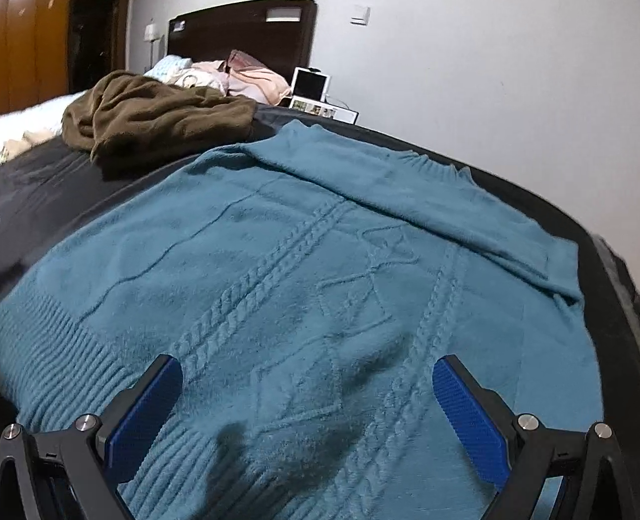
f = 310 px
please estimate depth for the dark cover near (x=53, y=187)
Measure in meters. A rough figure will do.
0.28m
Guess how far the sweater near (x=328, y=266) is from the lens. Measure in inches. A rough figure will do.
9in
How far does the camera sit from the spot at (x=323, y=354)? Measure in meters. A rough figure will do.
0.17m
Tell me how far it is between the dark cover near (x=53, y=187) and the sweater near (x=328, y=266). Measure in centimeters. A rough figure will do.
37cm
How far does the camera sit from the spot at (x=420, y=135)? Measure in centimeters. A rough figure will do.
107cm
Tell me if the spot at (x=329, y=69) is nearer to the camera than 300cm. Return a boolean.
True
